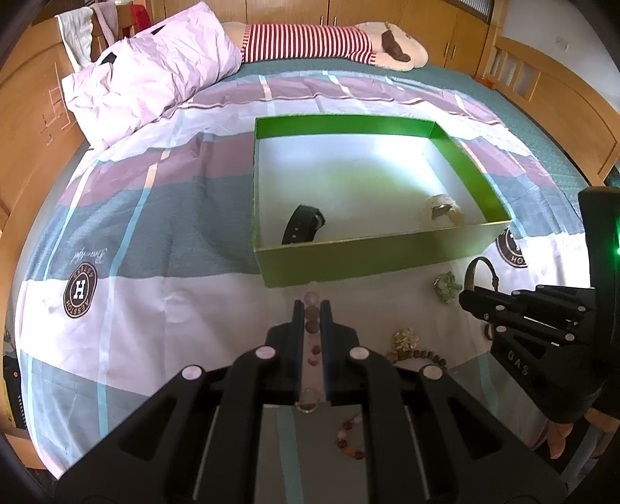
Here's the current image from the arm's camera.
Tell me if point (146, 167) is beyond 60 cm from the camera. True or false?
false

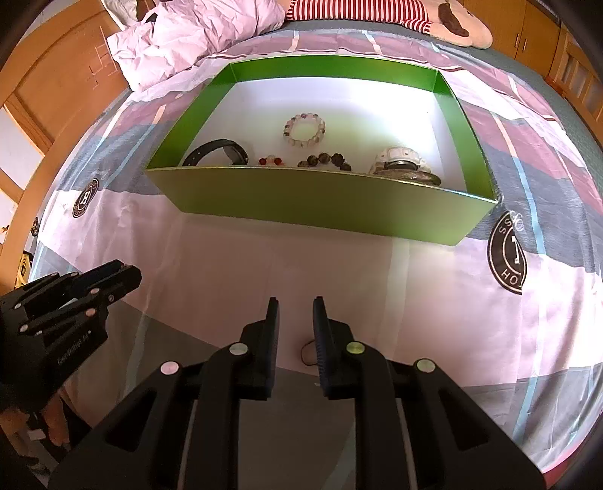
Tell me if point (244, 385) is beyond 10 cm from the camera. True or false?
false

